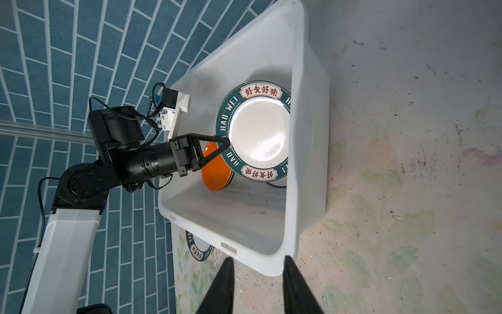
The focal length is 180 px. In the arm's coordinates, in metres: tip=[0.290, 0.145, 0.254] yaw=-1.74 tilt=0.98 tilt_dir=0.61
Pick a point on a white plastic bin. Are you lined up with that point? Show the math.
White plastic bin: at (288, 209)
Where the gripper would land if lowered straight down: (372, 219)
Offset right in the picture: about -0.042 m
Offset up in the picture: about 0.019 m
Picture right, in the arm's axes = (cos(yaw), sin(yaw)) = (cos(-1.74), sin(-1.74)) = (-0.168, -0.986)
Picture up, in the arm's axes = (-sin(yaw), cos(yaw)) = (0.986, -0.168)
Move = offset right * picture right + offset up * picture up = -0.042 * (-0.168, -0.986) + 0.019 * (0.986, -0.168) = (0.026, 0.038) m
New position = tip + move = (0.290, 0.145) + (0.026, 0.038) = (0.316, 0.183) m
Distance to move = sqrt(0.026^2 + 0.038^2) = 0.046 m
Lined up (within 0.02 m)? 0.046 >= 0.02, so no
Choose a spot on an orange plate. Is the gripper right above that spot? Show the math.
Orange plate: at (217, 172)
Where the gripper would land if lowered straight down: (372, 219)
Offset right in the picture: about -0.347 m
Offset up in the picture: about 0.092 m
Picture right, in the arm's axes = (cos(yaw), sin(yaw)) = (cos(-1.74), sin(-1.74)) = (-0.168, -0.986)
Picture up, in the arm's axes = (-sin(yaw), cos(yaw)) = (0.986, -0.168)
Move = offset right * picture right + offset up * picture up = -0.347 * (-0.168, -0.986) + 0.092 * (0.986, -0.168) = (0.149, 0.327) m
New position = tip + move = (0.290, 0.145) + (0.149, 0.327) = (0.439, 0.472) m
Distance to move = sqrt(0.149^2 + 0.327^2) = 0.359 m
Lined up (within 0.02 m)? 0.359 >= 0.02, so no
